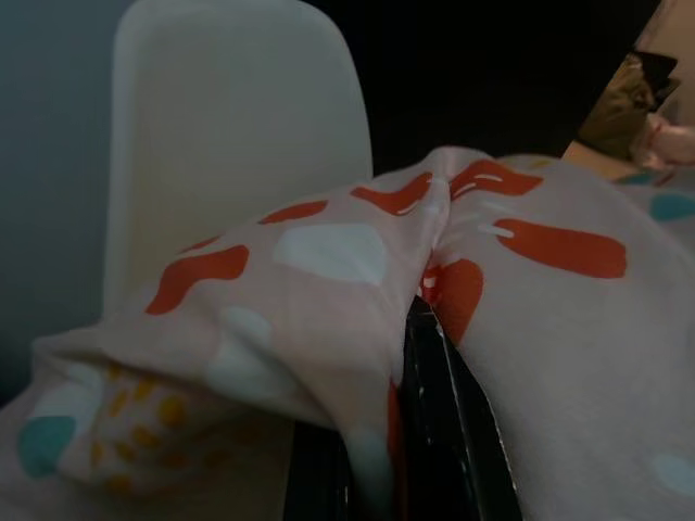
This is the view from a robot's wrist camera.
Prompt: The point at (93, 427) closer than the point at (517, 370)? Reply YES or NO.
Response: NO.

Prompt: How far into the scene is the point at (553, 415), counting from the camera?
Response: Roughly 73 millimetres.

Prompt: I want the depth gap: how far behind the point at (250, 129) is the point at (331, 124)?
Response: Roughly 80 millimetres.

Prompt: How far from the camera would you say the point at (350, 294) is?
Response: Roughly 80 millimetres.

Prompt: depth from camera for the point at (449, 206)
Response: Roughly 127 millimetres.

